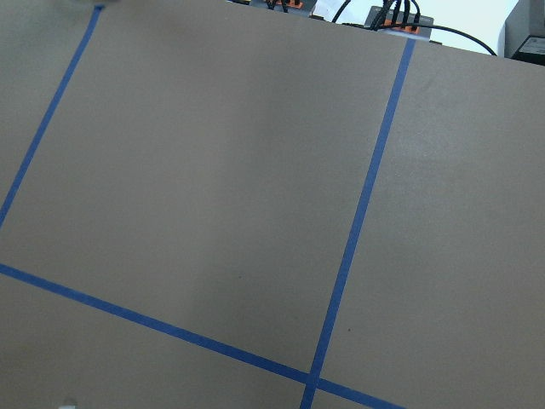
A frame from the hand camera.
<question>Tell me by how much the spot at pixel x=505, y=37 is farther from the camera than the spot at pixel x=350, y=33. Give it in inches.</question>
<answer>~3.3in.</answer>
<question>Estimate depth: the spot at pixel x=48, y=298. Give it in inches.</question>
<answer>~17.0in.</answer>
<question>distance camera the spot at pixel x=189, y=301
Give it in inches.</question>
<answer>~16.4in.</answer>
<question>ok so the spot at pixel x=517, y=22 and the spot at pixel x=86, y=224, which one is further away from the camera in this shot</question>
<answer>The spot at pixel x=517, y=22.</answer>
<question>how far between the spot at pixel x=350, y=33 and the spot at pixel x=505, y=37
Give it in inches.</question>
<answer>~10.1in.</answer>
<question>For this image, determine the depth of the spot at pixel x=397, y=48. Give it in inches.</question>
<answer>~18.4in.</answer>
